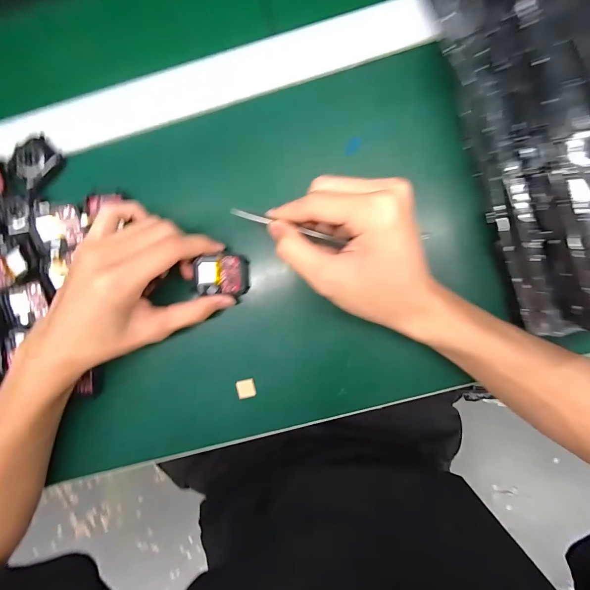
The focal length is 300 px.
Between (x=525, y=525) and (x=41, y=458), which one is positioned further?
(x=525, y=525)

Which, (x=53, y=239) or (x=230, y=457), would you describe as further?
(x=230, y=457)

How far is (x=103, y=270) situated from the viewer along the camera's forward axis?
0.201 meters

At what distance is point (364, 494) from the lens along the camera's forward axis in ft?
1.068

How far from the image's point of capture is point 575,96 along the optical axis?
17.7cm

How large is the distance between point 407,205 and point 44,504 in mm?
1566

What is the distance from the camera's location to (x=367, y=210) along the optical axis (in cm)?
18.6

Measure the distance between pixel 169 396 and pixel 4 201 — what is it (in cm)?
23.1

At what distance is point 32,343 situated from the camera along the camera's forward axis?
23.2 centimetres

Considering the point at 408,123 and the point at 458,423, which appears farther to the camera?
the point at 458,423

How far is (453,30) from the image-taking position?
0.229 m

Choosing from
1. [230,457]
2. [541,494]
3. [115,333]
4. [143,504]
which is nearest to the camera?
[115,333]

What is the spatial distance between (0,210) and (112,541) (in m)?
1.335

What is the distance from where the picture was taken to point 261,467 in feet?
1.381

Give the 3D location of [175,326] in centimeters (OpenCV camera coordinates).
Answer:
(-9.8, 2.6, 25.0)

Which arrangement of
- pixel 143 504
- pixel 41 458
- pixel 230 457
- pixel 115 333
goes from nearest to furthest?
pixel 115 333
pixel 41 458
pixel 230 457
pixel 143 504

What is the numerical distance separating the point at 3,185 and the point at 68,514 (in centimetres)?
139.0

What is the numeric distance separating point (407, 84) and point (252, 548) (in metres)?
0.545

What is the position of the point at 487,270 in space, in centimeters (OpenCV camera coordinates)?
(17.4, -2.2, 27.5)

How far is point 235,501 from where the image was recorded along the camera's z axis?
1.405 feet

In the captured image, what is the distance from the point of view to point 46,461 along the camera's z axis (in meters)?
0.280

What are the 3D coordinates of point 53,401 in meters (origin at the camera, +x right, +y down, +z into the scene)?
(-0.193, 0.085, 0.242)

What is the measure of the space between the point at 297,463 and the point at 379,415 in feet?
0.473
